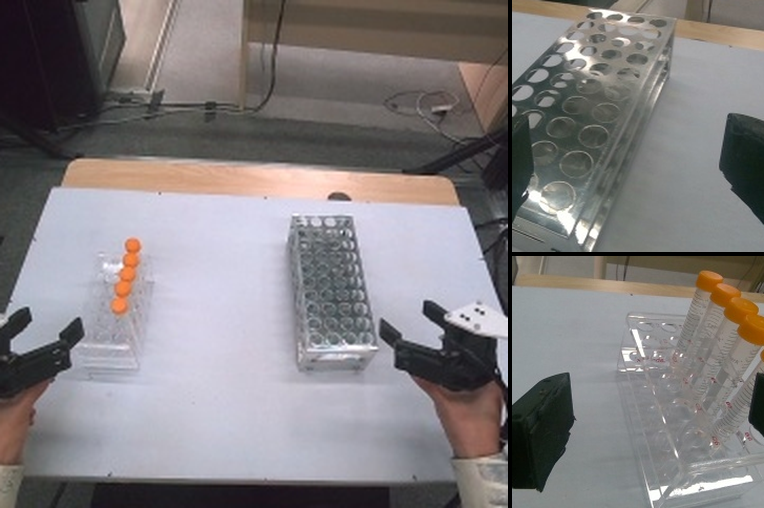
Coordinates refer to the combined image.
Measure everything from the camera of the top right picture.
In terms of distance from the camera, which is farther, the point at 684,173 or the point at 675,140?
the point at 675,140

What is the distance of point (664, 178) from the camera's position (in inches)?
9.22

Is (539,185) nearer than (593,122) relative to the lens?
Yes

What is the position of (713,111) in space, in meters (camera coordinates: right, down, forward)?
(0.080, -0.016, 0.296)

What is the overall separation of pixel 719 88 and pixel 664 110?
77 mm

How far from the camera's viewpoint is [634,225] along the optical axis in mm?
203

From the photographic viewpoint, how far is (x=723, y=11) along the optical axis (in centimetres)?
207.0

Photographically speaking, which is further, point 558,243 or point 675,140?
point 675,140

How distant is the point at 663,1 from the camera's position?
2209 millimetres

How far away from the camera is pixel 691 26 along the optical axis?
474 millimetres

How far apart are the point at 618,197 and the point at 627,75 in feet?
0.328

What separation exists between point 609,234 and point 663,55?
0.189m

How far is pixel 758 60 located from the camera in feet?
1.208

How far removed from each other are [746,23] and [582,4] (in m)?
1.141

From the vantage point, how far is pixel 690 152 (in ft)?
0.839

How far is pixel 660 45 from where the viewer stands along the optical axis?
24.6cm

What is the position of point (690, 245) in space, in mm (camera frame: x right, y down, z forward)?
(37, 87, 195)
